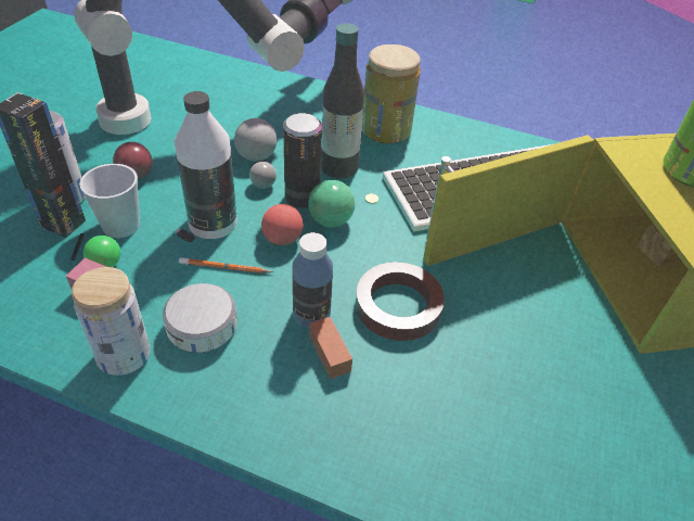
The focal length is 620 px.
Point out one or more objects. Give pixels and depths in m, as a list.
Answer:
- bottle [205, 170]: 0.783 m
- ball [102, 251]: 0.785 m
- box [40, 163]: 0.765 m

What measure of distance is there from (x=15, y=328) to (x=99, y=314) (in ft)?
0.626

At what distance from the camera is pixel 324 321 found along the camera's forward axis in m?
0.743

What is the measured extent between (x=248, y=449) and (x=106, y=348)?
18.6 cm

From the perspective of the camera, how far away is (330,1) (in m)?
1.017

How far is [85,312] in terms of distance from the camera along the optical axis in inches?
24.63

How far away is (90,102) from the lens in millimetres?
1088

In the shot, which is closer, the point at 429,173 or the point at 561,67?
the point at 429,173

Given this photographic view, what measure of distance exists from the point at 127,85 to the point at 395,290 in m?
0.549

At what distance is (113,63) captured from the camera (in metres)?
0.951

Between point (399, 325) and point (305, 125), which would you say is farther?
point (305, 125)

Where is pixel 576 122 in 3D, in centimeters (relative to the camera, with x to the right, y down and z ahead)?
(83.1, -50.1, 225.3)

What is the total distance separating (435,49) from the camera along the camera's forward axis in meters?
2.583

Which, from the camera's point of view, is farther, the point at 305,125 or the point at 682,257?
the point at 305,125

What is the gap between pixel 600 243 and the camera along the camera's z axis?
893 millimetres

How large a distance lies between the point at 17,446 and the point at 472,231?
1044mm

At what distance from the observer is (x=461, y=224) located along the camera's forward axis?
0.817 m

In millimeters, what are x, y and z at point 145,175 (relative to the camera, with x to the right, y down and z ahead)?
(-305, -129, 939)
